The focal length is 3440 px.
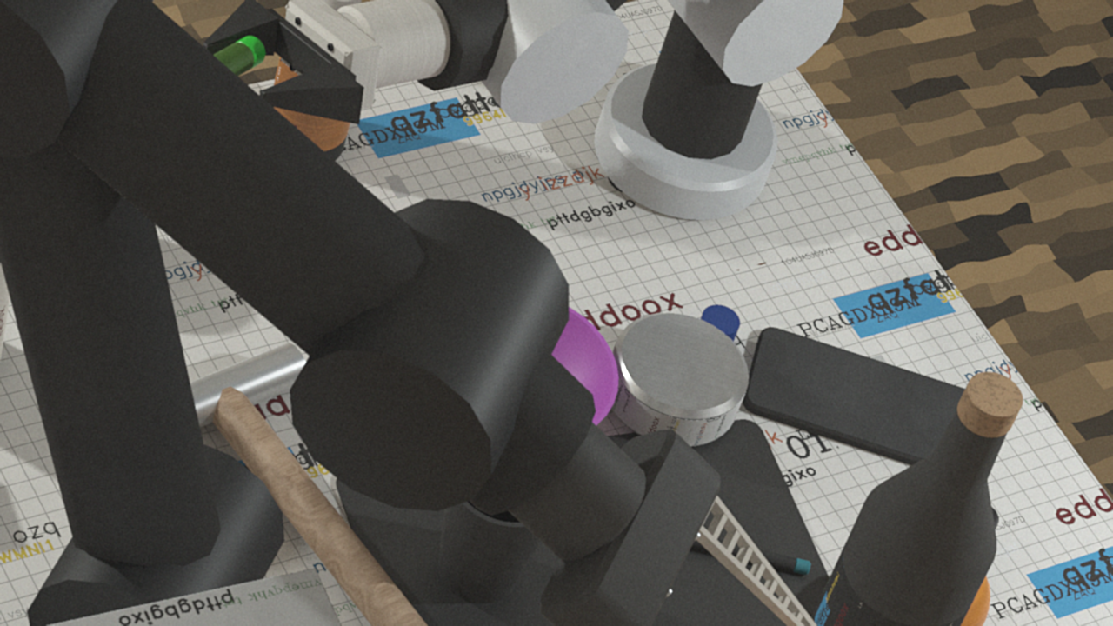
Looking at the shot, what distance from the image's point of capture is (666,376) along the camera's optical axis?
2089 millimetres

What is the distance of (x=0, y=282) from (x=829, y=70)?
1689mm

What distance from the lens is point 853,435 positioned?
2.130m

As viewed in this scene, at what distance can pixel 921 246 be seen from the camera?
7.435 ft

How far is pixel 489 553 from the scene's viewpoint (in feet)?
6.375

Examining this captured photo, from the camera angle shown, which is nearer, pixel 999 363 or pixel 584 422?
pixel 584 422

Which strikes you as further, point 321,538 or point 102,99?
point 321,538

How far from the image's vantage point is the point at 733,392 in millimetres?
2092

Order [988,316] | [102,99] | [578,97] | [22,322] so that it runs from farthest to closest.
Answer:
1. [988,316]
2. [578,97]
3. [22,322]
4. [102,99]

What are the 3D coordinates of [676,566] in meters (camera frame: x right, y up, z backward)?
(0.056, -0.118, -1.596)

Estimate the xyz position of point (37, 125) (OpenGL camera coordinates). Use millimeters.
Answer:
(-224, 81, -1489)

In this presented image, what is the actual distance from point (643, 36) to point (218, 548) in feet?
2.371

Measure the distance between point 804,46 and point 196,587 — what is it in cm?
63.4

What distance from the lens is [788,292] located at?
87.06 inches

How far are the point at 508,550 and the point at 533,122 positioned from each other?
10.96 inches

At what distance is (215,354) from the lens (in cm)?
207.2

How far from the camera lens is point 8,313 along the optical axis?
6.751ft
